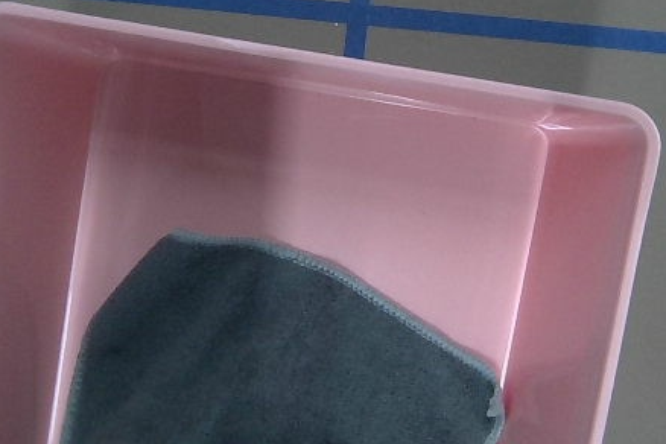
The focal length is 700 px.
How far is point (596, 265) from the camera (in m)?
0.259
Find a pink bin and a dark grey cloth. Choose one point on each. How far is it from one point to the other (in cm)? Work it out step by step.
Pink bin: at (488, 202), depth: about 33.6 cm
Dark grey cloth: at (253, 385), depth: about 33.5 cm
Gap in the image plane: about 14.2 cm
Depth gap = 33.6 - 33.5 = 0.1 cm
Total distance = sqrt(gap in the image plane^2 + depth gap^2) = sqrt(14.2^2 + 0.1^2) = 14.2 cm
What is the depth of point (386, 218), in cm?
34.1
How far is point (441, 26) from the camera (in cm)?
33.6
